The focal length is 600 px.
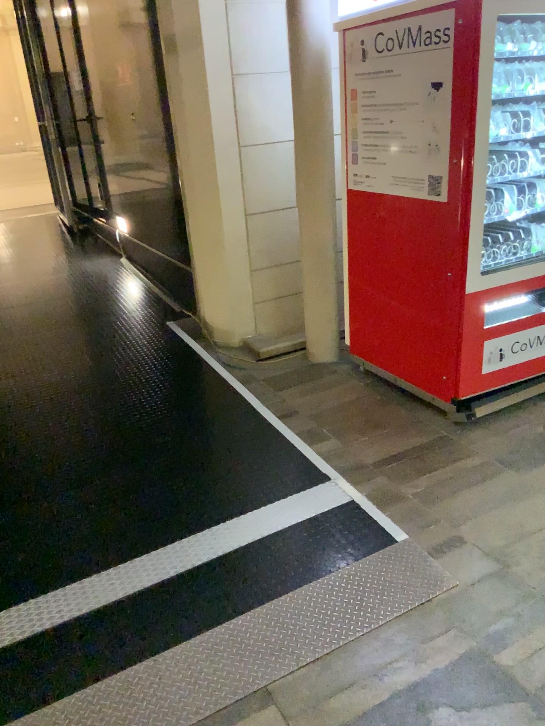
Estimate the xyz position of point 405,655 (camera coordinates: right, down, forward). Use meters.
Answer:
(0.39, 0.87, 1.75)

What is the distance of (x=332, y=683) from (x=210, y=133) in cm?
297

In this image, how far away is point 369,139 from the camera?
2.97m

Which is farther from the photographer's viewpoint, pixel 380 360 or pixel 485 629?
pixel 380 360

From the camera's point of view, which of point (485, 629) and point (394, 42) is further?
point (394, 42)

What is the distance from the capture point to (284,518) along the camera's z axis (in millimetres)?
2311

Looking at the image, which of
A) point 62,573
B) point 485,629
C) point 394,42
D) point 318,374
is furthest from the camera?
point 318,374

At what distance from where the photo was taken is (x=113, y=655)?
1799mm

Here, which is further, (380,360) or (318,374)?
(318,374)

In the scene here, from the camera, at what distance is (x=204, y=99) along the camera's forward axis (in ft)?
11.4

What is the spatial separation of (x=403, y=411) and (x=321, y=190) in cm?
130

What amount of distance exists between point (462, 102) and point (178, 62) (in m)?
1.83

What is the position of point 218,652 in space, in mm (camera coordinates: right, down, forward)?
(-157, 885, 1791)

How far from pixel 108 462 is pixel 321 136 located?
2004 mm

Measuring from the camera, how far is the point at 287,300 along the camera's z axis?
13.7 ft

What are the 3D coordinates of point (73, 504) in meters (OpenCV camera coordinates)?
(-0.80, 0.61, 2.44)

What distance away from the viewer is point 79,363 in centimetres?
357

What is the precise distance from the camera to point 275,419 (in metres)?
3.00

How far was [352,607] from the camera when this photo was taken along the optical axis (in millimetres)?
1914

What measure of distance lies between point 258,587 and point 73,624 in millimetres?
597

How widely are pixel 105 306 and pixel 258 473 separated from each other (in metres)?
2.30

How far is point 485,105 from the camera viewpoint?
94.8 inches

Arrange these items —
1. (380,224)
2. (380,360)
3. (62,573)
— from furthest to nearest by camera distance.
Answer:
1. (380,360)
2. (380,224)
3. (62,573)
